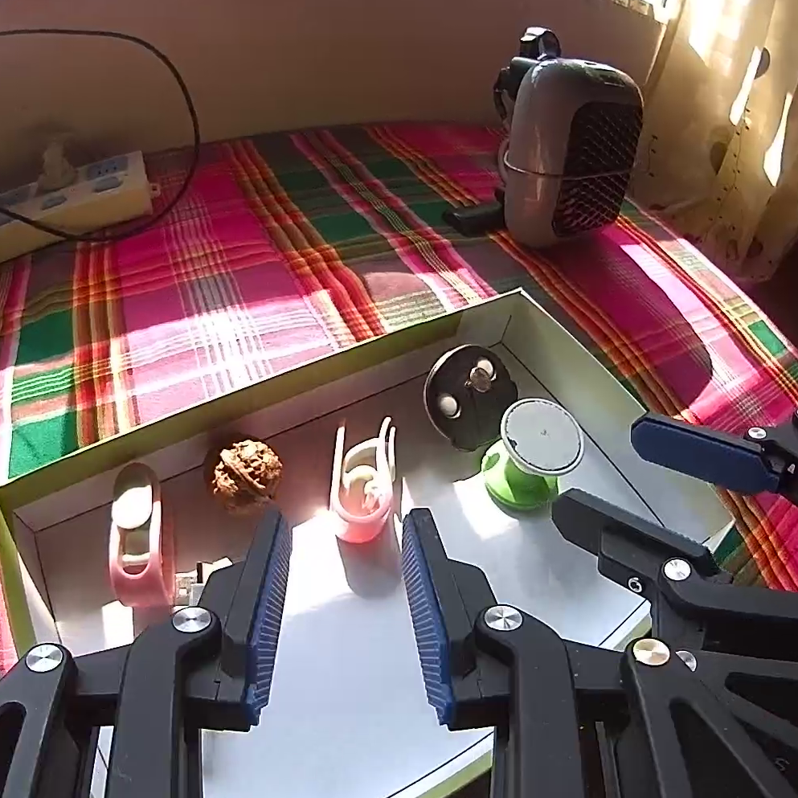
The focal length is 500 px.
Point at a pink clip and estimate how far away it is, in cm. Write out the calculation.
Pixel: (363, 497)
Edges: (361, 543), (363, 441)
Apparent size = √((363 − 361)² + (543 − 441)²) = 102 px
True size ≈ 3.8 cm
Distance = focal length × true size / apparent size = 500 × 3.8 / 102 = 18.6 cm
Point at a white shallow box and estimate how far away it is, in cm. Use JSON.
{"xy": [349, 714], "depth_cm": 13.7}
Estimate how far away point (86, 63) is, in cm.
30.4
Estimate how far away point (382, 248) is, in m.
0.301
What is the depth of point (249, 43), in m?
0.352
